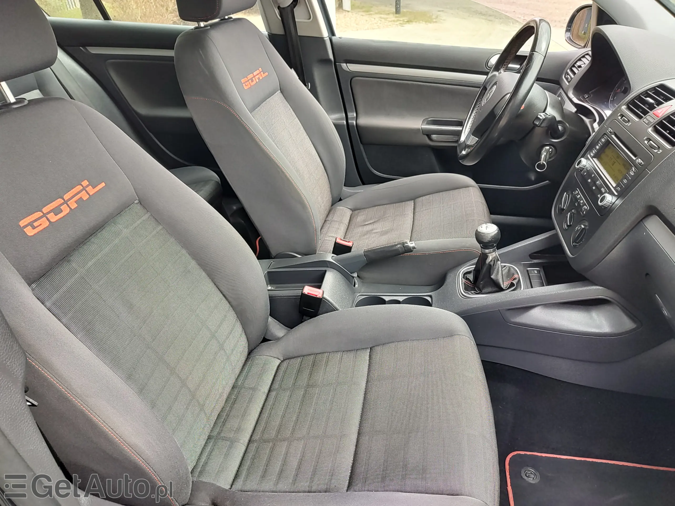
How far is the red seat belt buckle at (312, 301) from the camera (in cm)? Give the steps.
Edges: (314, 287), (306, 316)
Real size: about 6.7 cm
Apparent size = sqrt((314 - 306)^2 + (316 - 287)^2) = 30 px
Focal length: about 450 px
Depth = focal length * real size / apparent size = 450 * 6.7 / 30 = 100.5 cm
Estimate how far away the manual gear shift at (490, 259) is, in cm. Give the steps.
Edges: (490, 223), (490, 293)
Real size: about 15.2 cm
Apparent size = 293 - 223 = 70 px
Depth = focal length * real size / apparent size = 450 * 15.2 / 70 = 97.7 cm
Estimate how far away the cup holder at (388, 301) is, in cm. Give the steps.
Edges: (356, 301), (431, 300)
Real size: about 18.4 cm
Apparent size = sqrt((431 - 356)^2 + (301 - 300)^2) = 75 px
Depth = focal length * real size / apparent size = 450 * 18.4 / 75 = 110.4 cm
